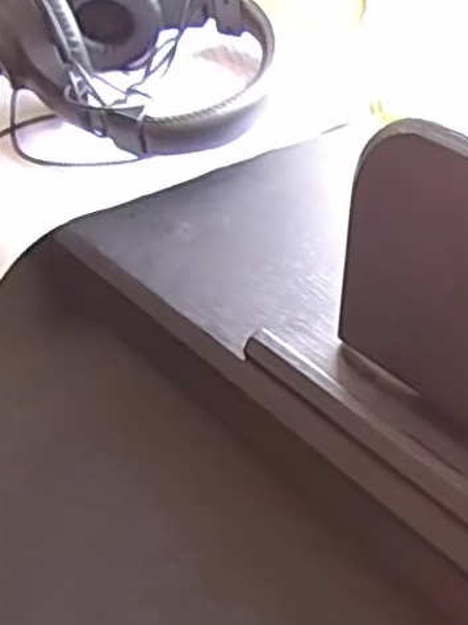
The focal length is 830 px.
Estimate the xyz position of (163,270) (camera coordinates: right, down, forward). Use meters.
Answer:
(-0.038, -0.024, 0.481)

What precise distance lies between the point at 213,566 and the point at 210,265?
0.534 feet

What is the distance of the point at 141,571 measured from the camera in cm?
44.1

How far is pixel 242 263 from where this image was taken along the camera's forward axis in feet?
1.570

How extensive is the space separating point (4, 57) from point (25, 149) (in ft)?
0.217

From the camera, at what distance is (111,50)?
2.109 feet

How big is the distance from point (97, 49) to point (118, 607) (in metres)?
0.400

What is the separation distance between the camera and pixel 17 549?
0.470 metres

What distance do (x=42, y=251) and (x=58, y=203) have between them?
0.044 meters

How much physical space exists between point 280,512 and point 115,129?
10.62 inches

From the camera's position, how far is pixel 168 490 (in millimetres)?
470

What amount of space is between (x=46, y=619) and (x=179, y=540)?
2.90 inches

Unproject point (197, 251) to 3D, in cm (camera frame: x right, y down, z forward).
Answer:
(-1.9, -3.5, 48.8)

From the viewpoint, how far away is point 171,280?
474 mm

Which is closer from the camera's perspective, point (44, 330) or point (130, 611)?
point (130, 611)

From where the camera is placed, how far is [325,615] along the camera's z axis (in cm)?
39.7

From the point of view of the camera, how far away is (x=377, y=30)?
2.188 feet

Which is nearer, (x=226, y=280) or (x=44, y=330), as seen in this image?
(x=226, y=280)

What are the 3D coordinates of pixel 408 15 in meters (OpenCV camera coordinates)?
(0.142, -0.242, 0.658)

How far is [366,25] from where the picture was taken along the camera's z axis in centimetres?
66.6
